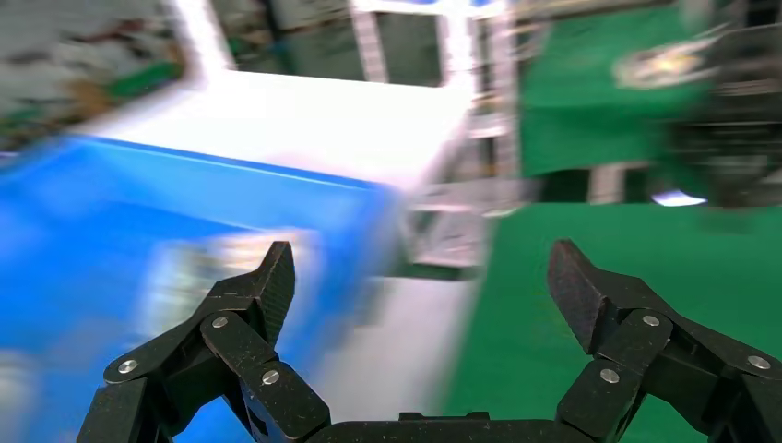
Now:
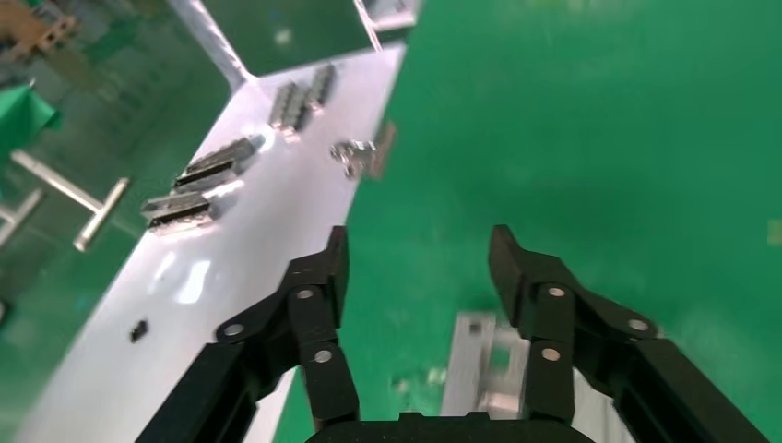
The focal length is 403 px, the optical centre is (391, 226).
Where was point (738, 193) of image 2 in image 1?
out of view
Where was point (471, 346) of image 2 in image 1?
out of view
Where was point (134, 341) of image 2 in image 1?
out of view
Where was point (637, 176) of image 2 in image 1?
out of view
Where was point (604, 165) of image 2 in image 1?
out of view
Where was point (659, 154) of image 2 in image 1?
out of view
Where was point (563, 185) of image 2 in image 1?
out of view
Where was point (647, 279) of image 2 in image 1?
out of view
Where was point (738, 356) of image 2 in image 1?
out of view
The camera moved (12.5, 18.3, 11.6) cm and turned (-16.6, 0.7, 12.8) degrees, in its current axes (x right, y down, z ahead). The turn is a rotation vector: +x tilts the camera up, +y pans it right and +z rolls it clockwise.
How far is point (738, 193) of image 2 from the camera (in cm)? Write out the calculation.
In image 1: out of view, so can't triangulate
Depth ≈ 28.4 cm
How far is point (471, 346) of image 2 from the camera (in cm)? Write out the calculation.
In image 1: out of view, so can't triangulate
Depth ≈ 28.8 cm
